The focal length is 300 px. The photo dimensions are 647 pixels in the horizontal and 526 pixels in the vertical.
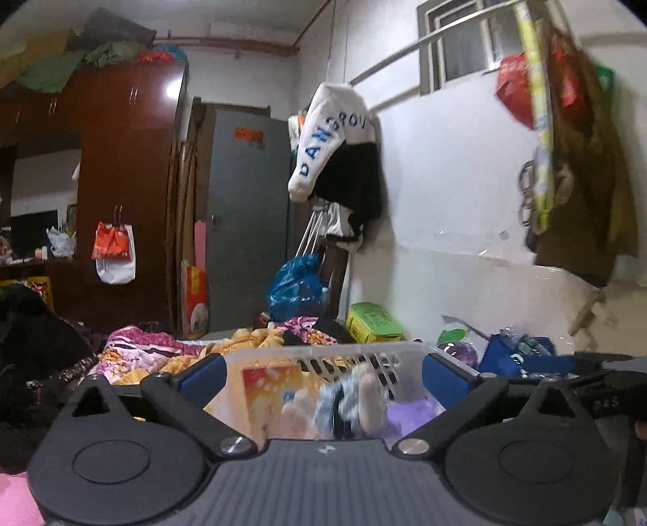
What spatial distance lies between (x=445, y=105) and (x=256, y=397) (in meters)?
1.219

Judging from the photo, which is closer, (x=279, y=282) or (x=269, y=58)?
(x=279, y=282)

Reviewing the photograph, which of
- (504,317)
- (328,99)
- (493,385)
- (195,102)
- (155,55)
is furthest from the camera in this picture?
(195,102)

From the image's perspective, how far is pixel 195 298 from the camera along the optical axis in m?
2.342

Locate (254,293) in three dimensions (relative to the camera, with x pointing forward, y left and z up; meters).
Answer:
(2.698, 0.630, -0.052)

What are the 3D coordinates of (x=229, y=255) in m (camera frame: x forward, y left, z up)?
(2.543, 0.821, 0.281)

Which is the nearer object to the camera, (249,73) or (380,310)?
(380,310)

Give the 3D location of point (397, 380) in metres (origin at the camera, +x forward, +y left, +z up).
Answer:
(0.371, -0.095, -0.119)

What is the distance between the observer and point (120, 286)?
191.1 cm

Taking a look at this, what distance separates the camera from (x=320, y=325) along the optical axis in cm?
131.4

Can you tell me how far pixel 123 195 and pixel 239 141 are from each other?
1.098m

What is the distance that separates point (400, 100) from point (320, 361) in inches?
53.50

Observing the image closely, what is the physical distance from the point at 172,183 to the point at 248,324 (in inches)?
55.50

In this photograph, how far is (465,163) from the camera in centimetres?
93.7

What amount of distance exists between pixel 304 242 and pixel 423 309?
1.064 metres

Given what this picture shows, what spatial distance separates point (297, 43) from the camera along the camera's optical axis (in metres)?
2.257

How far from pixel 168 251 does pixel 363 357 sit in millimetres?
2182

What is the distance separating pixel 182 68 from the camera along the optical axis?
5.689ft

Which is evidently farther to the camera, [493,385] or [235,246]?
[235,246]

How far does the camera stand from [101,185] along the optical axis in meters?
1.701

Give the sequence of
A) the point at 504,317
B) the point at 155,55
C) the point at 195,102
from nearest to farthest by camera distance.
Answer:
the point at 504,317, the point at 155,55, the point at 195,102

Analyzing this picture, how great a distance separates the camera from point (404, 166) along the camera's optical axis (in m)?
1.239

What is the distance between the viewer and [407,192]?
123.6 cm
